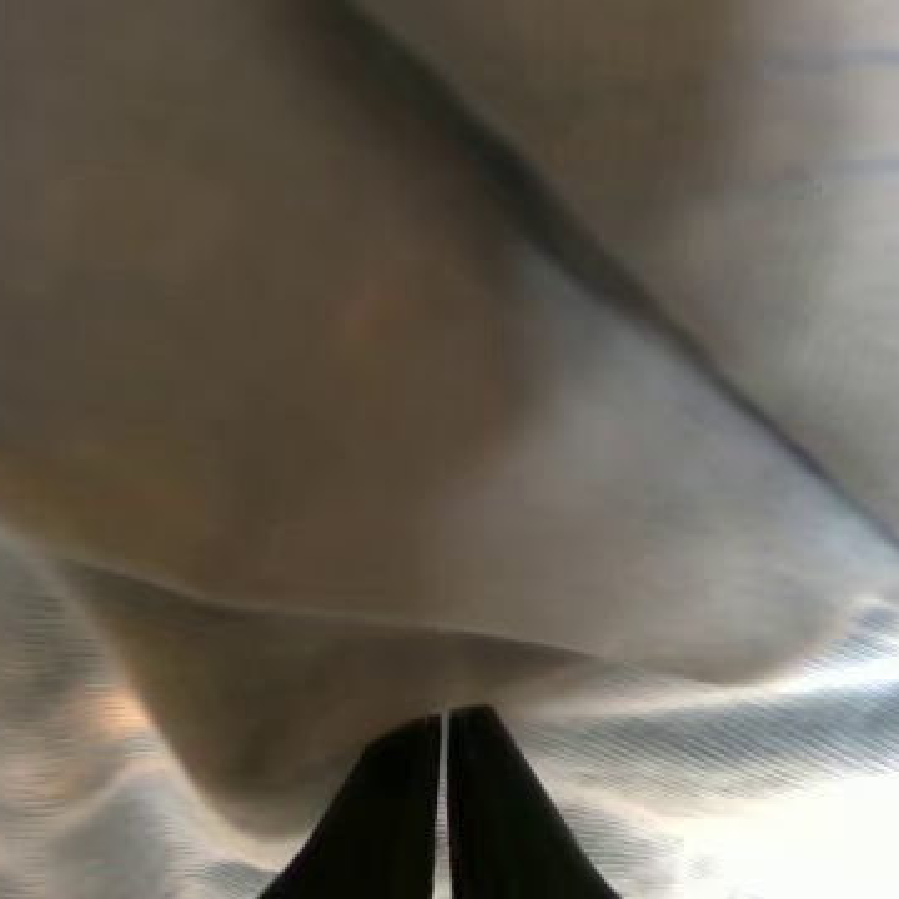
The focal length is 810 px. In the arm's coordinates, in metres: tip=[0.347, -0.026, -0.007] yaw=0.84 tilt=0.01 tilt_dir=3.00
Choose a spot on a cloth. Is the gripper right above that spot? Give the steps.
Cloth: pixel (303, 370)
Going straight down, the gripper lands at: (439, 719)
Gap right in the picture ≈ -0.014 m
Gap up in the picture ≈ 0.044 m
Picture right, in the arm's axes = (cos(yaw), sin(yaw)) = (cos(0.84), sin(0.84)) = (0.667, 0.745)
Picture up, in the arm's axes = (-sin(yaw), cos(yaw)) = (-0.745, 0.667)
Move = gap right × picture right + gap up × picture up = -0.014 × (0.667, 0.745) + 0.044 × (-0.745, 0.667) = (-0.042, 0.019) m
Target = tip + move = (0.347, -0.026) + (-0.042, 0.019) = (0.305, -0.007) m
Length of the move = √((-0.042)² + 0.019²) = 0.046 m
Lined up (within 0.02 m)? 0.046 ≥ 0.02, so no
